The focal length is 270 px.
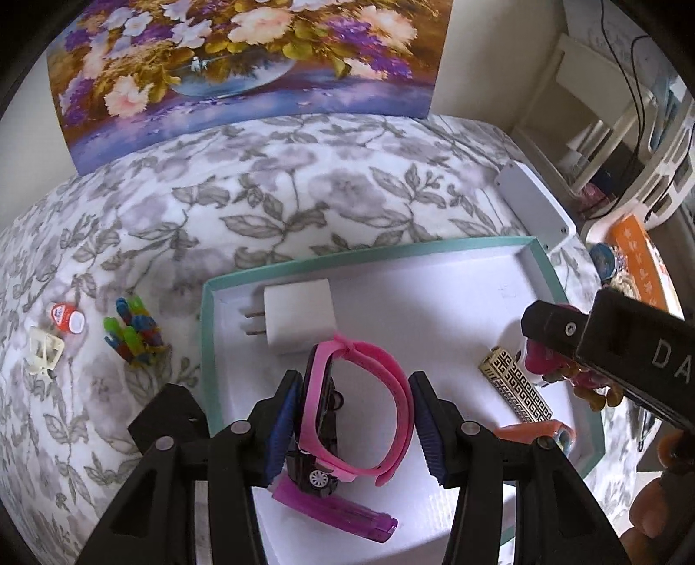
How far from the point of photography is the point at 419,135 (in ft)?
0.98

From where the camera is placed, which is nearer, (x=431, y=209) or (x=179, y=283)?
(x=179, y=283)

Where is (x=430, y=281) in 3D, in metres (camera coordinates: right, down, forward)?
(0.062, -0.019, 0.205)

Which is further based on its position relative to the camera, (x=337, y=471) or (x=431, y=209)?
(x=431, y=209)

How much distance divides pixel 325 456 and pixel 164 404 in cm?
11.3

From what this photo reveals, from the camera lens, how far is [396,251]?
18.5cm

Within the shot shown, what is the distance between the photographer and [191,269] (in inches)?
7.24

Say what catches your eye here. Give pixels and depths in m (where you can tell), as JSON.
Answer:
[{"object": "leaf-print cloth", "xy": [261, 191], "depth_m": 0.225}, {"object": "pink watch", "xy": [361, 404], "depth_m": 0.164}, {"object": "cream clip", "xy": [44, 354]}, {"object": "magenta marker", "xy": [339, 511], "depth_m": 0.126}]

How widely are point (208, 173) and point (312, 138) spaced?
0.413ft

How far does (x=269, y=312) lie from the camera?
0.502ft

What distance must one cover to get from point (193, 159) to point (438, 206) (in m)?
0.28

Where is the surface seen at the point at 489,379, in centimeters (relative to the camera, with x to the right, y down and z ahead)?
(10.4, 5.6, 17.7)

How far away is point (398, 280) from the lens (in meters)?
0.20

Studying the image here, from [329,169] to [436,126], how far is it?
213 mm

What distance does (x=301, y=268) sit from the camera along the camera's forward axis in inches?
6.81

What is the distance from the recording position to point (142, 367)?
0.15 metres

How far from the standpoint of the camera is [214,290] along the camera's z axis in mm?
161

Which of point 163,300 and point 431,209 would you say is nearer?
point 163,300
